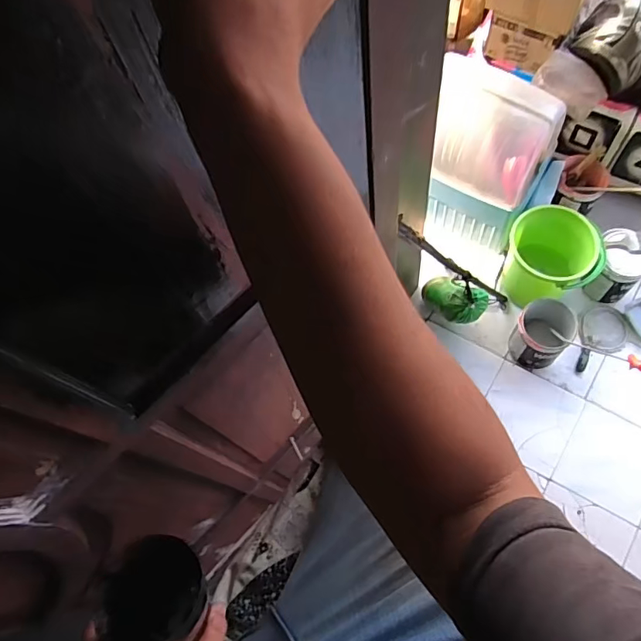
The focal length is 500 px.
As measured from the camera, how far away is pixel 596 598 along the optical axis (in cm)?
16.8

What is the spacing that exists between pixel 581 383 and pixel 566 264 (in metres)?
0.398

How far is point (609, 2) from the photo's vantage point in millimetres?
1578

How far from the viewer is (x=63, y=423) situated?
0.472 meters

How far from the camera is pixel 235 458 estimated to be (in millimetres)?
853

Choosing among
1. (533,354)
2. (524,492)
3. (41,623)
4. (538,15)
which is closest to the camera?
(524,492)

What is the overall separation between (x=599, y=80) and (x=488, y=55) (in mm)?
395

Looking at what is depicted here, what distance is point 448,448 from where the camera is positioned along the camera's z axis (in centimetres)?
22.0

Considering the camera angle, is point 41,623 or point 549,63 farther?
point 549,63

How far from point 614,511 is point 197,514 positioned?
1220 mm

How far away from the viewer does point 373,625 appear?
1.233 ft

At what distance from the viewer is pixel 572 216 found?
5.035ft

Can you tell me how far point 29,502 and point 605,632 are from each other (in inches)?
21.27

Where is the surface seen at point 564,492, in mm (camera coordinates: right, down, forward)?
(754, 533, 1399)

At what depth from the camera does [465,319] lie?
1.437 metres

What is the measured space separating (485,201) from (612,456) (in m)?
0.911

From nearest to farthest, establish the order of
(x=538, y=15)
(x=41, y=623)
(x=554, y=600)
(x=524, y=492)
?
(x=554, y=600)
(x=524, y=492)
(x=41, y=623)
(x=538, y=15)

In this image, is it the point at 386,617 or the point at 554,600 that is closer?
the point at 554,600

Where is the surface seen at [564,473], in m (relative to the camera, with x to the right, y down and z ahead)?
(0.768, 0.480, 1.427)

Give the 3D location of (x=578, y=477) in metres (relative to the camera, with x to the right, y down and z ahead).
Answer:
(0.809, 0.490, 1.415)

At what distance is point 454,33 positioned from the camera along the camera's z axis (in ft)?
6.464

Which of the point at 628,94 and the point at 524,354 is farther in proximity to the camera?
the point at 628,94

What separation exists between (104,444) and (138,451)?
0.066m
